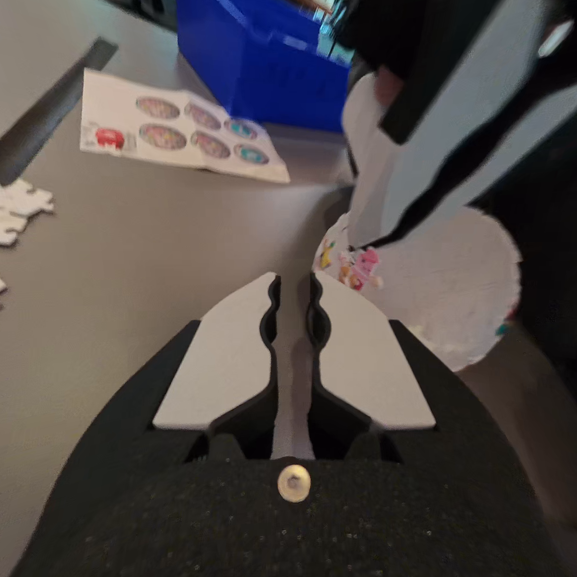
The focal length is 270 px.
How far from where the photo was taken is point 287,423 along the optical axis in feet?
0.579

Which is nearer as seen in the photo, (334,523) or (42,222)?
(334,523)

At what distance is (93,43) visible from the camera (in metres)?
0.357

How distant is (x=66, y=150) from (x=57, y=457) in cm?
23.8

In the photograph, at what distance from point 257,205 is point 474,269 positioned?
0.215m

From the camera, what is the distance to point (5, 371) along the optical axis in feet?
0.462

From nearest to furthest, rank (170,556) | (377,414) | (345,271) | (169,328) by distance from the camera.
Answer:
(170,556)
(377,414)
(345,271)
(169,328)

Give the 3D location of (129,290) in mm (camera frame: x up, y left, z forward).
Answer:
(-2, 108, 190)

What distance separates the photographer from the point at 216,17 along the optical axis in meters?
0.338

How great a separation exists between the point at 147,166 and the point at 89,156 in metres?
0.044

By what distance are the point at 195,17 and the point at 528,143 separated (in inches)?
18.28

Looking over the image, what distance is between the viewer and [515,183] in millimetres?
332

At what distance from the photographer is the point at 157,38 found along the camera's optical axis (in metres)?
0.439

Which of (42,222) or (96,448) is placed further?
(42,222)

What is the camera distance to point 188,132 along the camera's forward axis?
12.65 inches

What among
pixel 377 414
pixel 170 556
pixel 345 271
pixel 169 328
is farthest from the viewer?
pixel 169 328

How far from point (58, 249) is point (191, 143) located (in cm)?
18.9

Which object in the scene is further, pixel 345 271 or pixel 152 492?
pixel 345 271

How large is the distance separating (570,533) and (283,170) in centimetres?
44.1

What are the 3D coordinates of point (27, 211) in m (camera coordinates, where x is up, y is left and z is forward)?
(0.051, 0.175, 0.190)

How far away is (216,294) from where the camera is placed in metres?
0.214

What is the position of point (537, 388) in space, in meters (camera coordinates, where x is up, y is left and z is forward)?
(-0.117, -0.290, 0.300)

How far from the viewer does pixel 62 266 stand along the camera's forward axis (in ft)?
0.596
